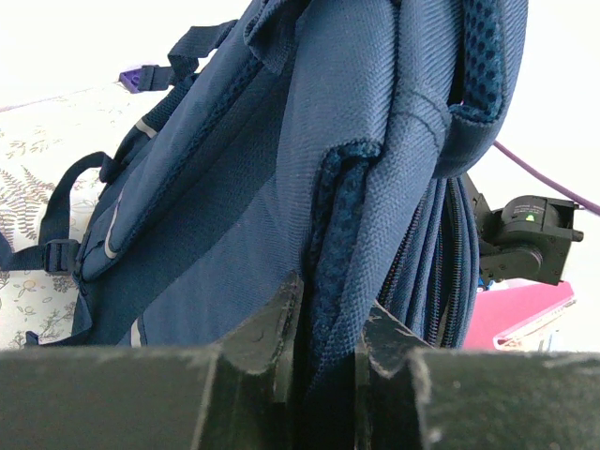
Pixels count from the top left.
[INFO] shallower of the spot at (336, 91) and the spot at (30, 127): the spot at (336, 91)
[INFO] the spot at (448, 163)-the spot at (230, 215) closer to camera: the spot at (448, 163)
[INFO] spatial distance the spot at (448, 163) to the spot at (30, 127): 20.9 inches
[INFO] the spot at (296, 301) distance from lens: 4.2 inches
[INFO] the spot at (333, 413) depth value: 3.6 inches
